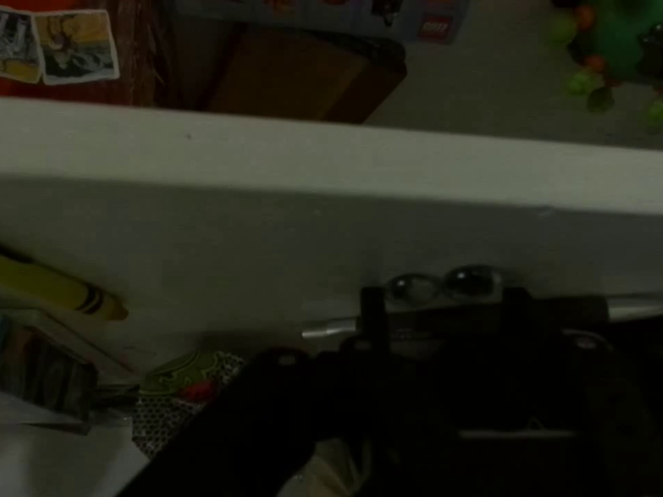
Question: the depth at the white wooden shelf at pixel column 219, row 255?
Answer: 14.6 cm.

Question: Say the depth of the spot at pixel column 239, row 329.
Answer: 21.2 cm.

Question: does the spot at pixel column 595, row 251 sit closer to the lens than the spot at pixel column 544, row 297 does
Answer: Yes.

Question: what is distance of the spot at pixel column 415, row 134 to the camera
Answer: 12.6 cm.

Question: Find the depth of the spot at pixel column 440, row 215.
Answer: 12.6 cm.

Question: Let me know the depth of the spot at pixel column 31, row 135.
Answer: 11.3 cm.

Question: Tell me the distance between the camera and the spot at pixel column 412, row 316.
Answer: 19.0 cm.

